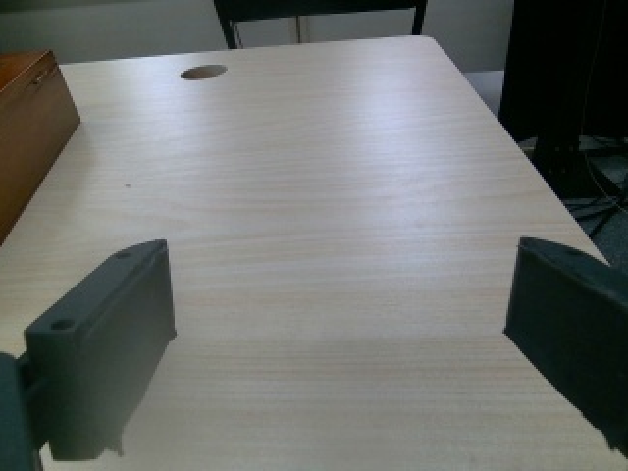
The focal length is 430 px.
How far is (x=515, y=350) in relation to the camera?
0.498 feet

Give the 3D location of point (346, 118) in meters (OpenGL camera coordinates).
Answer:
(0.024, 0.087, -0.319)

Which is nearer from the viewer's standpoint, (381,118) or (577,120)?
(381,118)

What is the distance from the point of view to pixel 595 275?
78 millimetres

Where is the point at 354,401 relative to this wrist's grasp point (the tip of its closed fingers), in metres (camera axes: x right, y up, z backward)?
(0.008, -0.048, -0.028)

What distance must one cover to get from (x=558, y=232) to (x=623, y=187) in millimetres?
1357

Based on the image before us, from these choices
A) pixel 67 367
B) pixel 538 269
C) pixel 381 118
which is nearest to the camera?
pixel 67 367

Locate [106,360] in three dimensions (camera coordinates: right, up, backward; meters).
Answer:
(-0.034, -0.021, -0.069)

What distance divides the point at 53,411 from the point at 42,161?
27.3 cm

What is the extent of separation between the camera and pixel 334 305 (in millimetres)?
175

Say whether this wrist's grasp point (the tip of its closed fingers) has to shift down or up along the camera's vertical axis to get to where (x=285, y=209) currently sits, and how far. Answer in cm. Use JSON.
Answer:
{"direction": "up", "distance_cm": 2.1}

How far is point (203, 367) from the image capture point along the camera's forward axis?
0.506ft

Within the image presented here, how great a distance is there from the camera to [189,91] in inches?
15.71

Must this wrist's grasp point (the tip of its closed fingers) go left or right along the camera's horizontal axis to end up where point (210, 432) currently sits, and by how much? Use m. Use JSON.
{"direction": "left", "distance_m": 0.038}

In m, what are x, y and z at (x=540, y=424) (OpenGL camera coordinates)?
(0.069, -0.057, -0.131)

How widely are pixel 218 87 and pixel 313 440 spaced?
0.35 metres

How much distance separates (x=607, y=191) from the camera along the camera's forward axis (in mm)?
1282

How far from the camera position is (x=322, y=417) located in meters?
0.14

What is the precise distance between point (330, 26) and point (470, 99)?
1247mm

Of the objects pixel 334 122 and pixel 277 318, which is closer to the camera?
pixel 277 318

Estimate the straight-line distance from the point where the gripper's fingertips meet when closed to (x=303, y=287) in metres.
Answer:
0.07

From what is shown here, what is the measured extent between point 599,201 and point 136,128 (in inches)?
53.54

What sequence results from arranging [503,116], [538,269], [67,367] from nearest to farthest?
[67,367], [538,269], [503,116]

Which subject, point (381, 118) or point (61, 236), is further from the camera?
point (381, 118)

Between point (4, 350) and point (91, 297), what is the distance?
13.3 centimetres

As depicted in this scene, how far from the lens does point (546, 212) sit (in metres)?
0.21

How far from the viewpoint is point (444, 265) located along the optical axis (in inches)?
7.42
